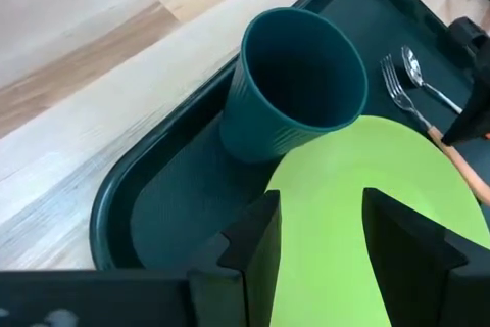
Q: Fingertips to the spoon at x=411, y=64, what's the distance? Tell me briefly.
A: Around 0.336 m to the spoon at x=411, y=64.
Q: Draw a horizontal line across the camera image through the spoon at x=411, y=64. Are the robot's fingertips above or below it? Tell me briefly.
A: In the camera image, the robot's fingertips are below the spoon at x=411, y=64.
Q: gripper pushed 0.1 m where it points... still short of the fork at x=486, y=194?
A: Yep
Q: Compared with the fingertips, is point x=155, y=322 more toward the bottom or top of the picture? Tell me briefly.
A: Point x=155, y=322 is nearer the bottom of the picture than the fingertips.
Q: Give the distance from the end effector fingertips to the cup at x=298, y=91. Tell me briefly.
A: The fingertips are 0.164 m from the cup at x=298, y=91.
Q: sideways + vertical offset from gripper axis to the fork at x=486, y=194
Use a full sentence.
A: Move the gripper 0.208 m to the right and 0.121 m down.
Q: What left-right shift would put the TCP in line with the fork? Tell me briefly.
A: That's 0.208 m to the right.
